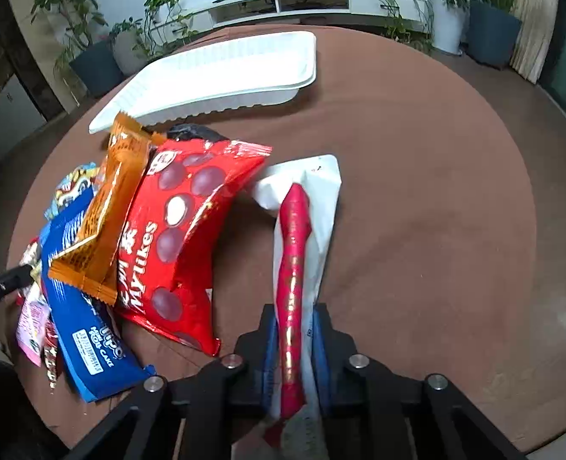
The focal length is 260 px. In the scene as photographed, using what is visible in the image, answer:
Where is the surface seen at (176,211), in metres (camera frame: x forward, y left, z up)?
(0.113, 0.049, 0.009)

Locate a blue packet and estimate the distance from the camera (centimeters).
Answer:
(81,326), 9.8 centimeters

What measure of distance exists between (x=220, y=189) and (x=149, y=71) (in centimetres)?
34.8

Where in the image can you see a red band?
(318, 216)

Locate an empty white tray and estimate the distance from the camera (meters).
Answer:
(225, 71), 0.286 meters

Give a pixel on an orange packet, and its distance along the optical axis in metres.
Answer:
[110,207], 0.111 metres

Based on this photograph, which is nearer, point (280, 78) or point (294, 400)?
point (294, 400)

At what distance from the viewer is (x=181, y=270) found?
109mm

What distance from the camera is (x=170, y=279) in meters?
0.105

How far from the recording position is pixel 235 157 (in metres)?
0.125

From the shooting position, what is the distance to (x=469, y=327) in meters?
0.102

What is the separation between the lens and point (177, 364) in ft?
0.374

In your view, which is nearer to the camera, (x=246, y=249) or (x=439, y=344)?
(x=439, y=344)

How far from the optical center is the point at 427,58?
0.272 meters

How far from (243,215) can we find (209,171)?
0.043 m

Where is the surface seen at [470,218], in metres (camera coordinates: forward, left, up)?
(0.135, -0.119, 0.009)

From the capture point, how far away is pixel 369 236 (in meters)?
0.138

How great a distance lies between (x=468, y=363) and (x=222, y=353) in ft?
0.410

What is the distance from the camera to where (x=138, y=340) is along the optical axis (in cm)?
12.3

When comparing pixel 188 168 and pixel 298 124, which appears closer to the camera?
pixel 188 168

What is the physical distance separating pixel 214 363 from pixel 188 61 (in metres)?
0.404
